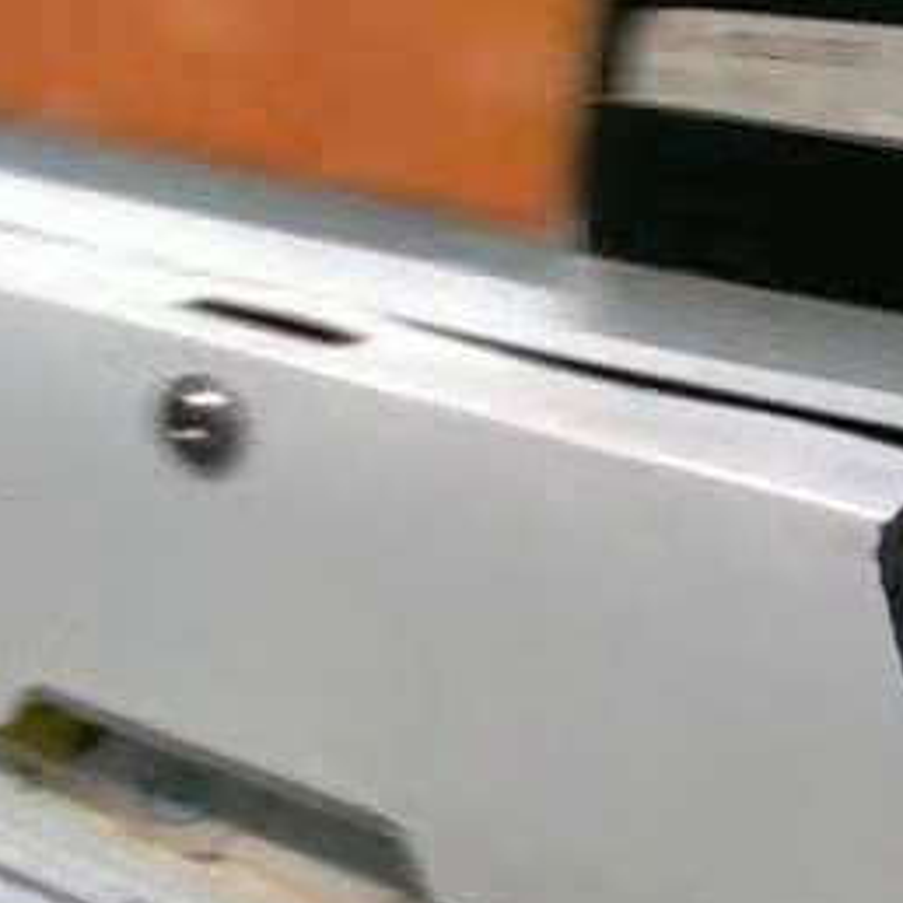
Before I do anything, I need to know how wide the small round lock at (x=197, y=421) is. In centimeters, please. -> The estimated width of the small round lock at (x=197, y=421) is 2.2 centimeters.
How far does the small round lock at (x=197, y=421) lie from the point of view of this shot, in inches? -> The small round lock at (x=197, y=421) has a depth from the camera of 12.3 inches.
